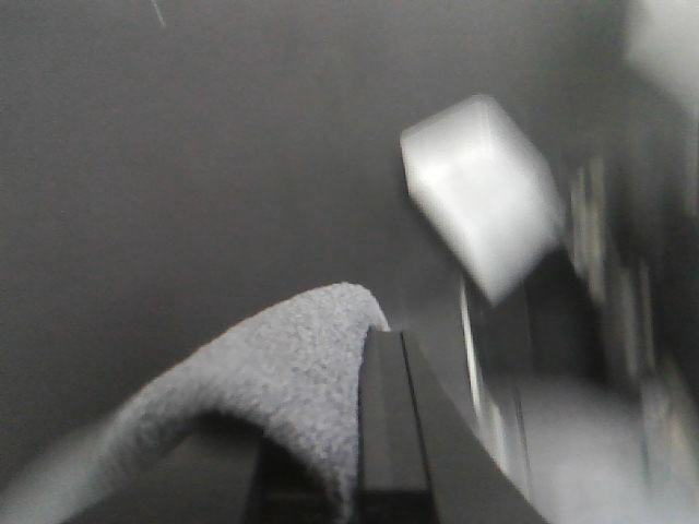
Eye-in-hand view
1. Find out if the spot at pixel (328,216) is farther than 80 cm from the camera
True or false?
False.
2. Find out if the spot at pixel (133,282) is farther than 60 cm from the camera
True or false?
False.
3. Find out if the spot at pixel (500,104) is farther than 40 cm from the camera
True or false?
True.
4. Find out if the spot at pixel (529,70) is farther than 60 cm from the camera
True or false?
True.
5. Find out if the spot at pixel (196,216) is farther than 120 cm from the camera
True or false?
False.
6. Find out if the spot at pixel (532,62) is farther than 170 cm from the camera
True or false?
False.
